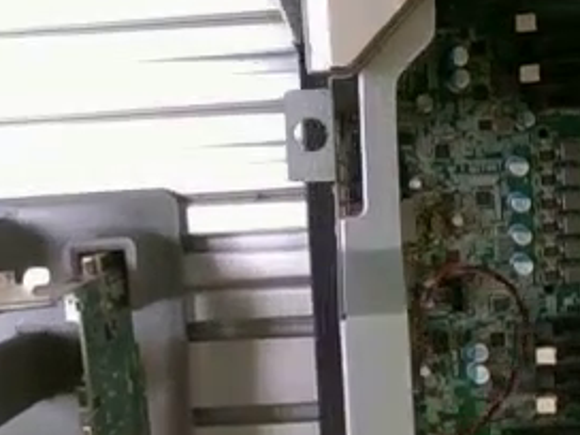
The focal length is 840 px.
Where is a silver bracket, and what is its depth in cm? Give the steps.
Location: (308, 109)
Opposite edges: (308, 90), (312, 181)
Size in pixels = sqrt((312 - 308)**2 + (181 - 90)**2) = 91 px
Physical size ~ 2.4 cm
Distance from the camera = focal length * physical size / size in pixels = 840 * 2.4 / 91 = 22.2 cm
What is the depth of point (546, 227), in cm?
35.4
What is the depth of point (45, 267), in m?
0.38
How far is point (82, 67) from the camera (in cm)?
37.8
